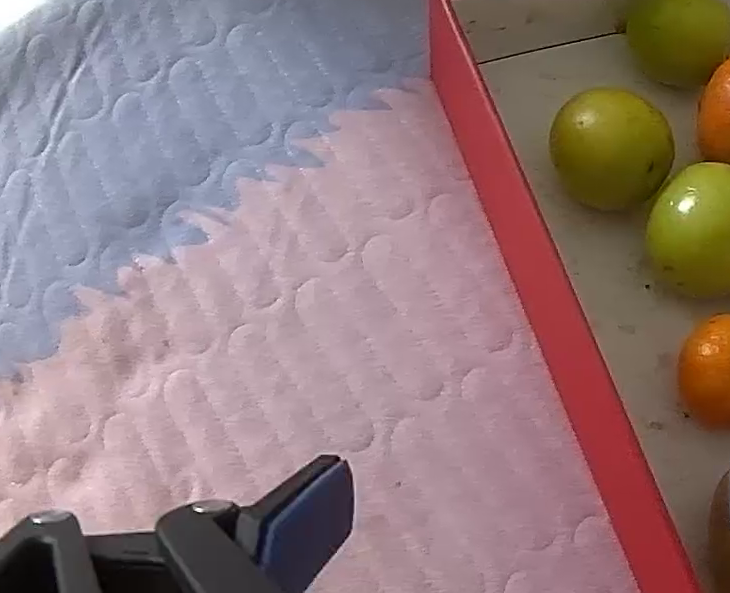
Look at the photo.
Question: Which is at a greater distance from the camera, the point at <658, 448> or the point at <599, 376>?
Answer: Looks like the point at <658, 448>.

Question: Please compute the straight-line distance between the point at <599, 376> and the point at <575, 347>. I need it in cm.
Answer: 1.8 centimeters or so.

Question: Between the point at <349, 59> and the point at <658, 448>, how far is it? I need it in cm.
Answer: It comes to 21.4 centimeters.

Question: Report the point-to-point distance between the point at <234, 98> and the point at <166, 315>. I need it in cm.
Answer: About 10.3 centimeters.

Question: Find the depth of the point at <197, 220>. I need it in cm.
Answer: Somewhere near 30.8 centimeters.

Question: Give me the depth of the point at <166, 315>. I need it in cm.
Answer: Depth: 29.4 centimeters.

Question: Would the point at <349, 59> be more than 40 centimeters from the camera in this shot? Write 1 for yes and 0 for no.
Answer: 0

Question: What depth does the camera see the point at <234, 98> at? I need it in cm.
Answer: The point at <234, 98> sits about 32.7 centimeters away.

